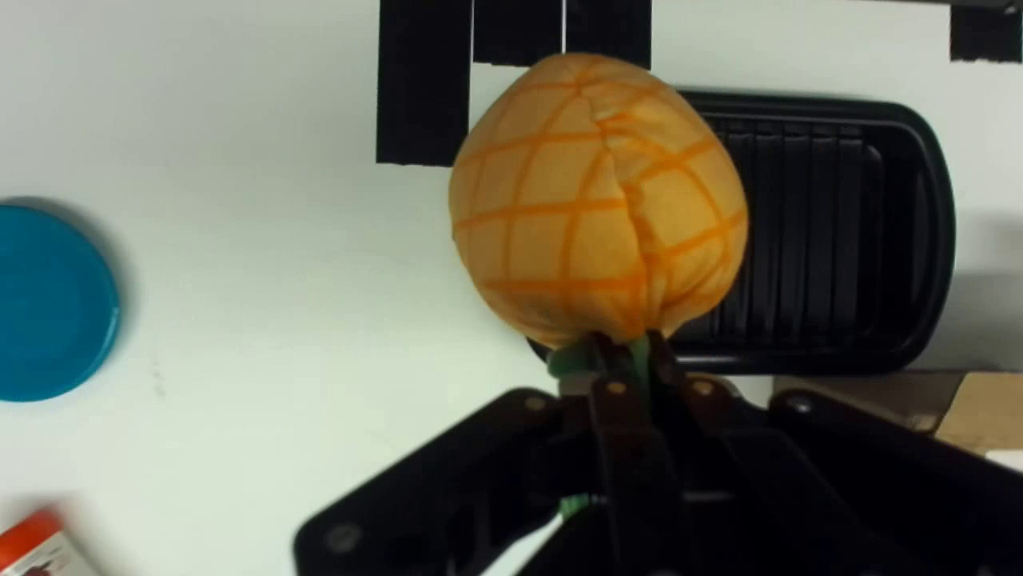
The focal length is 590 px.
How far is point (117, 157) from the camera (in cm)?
30.7
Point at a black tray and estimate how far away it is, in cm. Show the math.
Position in the image: (829, 310)
Opposite edges: (807, 373), (821, 100)
Size in pixels = √((821 − 807)² + (373 − 100)²) = 273 px
Actual size ≈ 14.8 cm
Distance = focal length × actual size ÷ size in pixels = 590 × 14.8 ÷ 273 = 32.0 cm
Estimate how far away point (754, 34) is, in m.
0.339
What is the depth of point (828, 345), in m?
0.338
